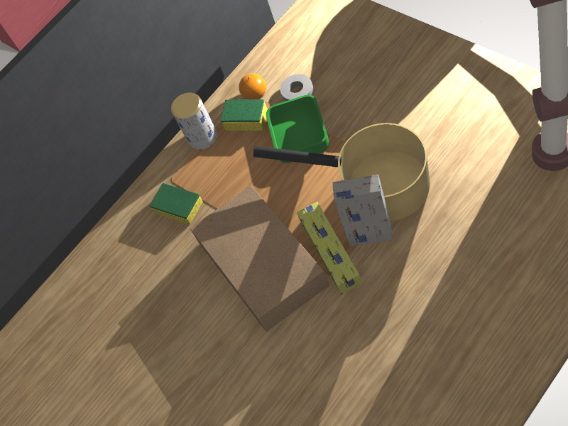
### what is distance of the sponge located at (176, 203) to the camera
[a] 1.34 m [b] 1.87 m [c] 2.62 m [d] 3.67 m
b

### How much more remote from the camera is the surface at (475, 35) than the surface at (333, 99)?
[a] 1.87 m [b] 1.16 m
b

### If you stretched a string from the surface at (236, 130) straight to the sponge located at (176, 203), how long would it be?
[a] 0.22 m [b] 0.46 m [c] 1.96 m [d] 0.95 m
a

